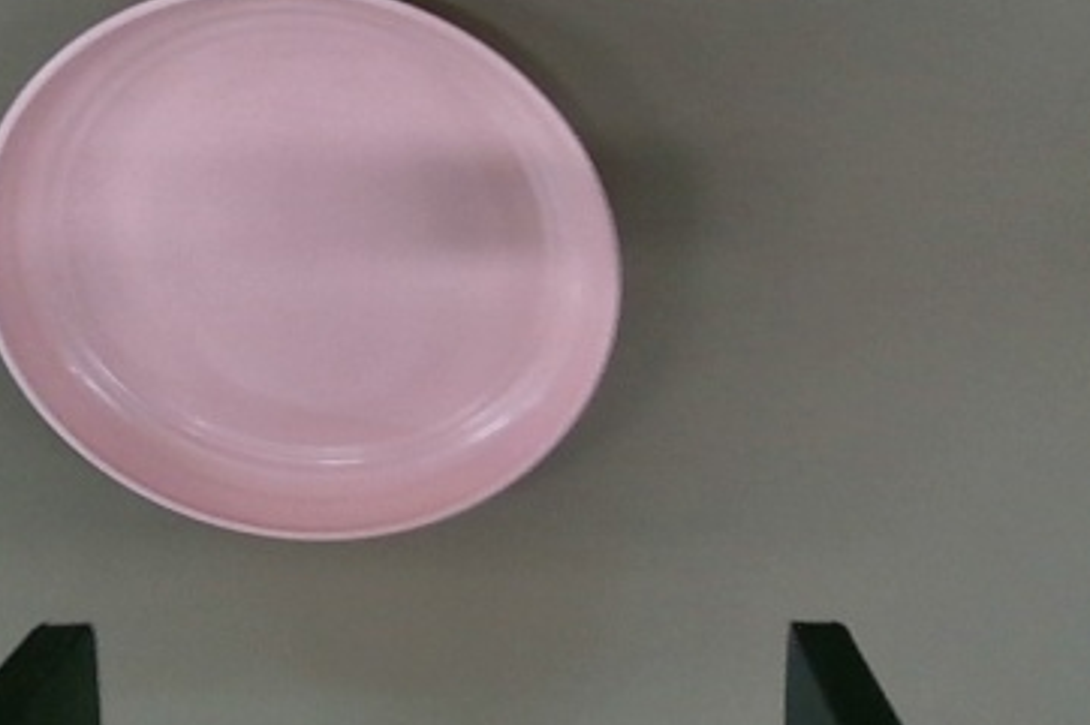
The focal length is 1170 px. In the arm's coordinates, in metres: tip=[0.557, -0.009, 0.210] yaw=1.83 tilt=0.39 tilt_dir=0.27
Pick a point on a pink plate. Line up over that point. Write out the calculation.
Pink plate: pixel (299, 242)
Going straight down, the gripper lands at: (474, 94)
Offset right in the picture: about -0.059 m
Offset up in the picture: about -0.052 m
Picture right, in the arm's axes = (cos(yaw), sin(yaw)) = (cos(1.83), sin(1.83)) = (-0.256, 0.967)
Picture up, in the arm's axes = (-sin(yaw), cos(yaw)) = (-0.967, -0.256)
Move = offset right * picture right + offset up * picture up = -0.059 * (-0.256, 0.967) + (-0.052) * (-0.967, -0.256) = (0.065, -0.044) m
New position = tip + move = (0.557, -0.009) + (0.065, -0.044) = (0.622, -0.053) m
Distance to move = sqrt(0.065^2 + (-0.044)^2) = 0.078 m
Lined up already (within 0.02 m)? 0.078 >= 0.02, so no
